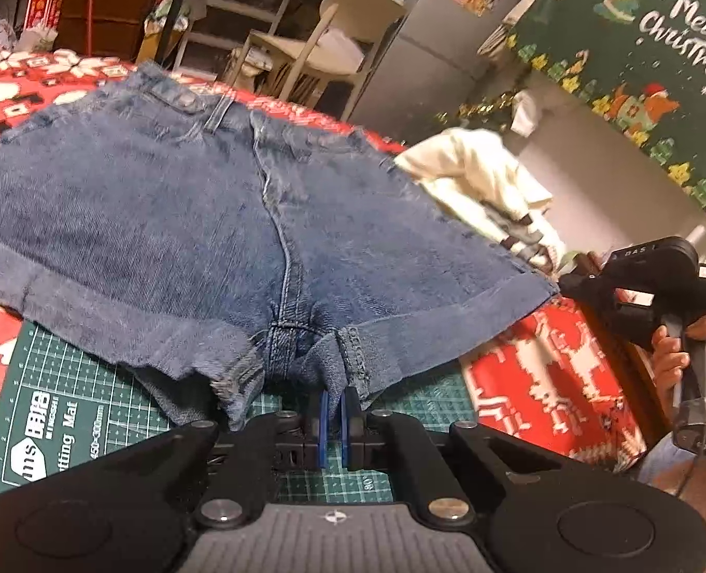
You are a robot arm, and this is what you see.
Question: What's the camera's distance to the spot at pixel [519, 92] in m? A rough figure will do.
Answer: About 1.4 metres

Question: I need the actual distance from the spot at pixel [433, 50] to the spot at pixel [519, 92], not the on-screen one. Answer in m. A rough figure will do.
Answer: About 0.4 metres

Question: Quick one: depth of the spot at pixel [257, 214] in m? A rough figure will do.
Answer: About 0.3 metres

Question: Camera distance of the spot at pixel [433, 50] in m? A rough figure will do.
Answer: About 1.5 metres

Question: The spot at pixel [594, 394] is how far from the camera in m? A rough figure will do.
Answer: About 0.4 metres

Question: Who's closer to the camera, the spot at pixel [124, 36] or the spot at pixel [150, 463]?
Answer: The spot at pixel [150, 463]

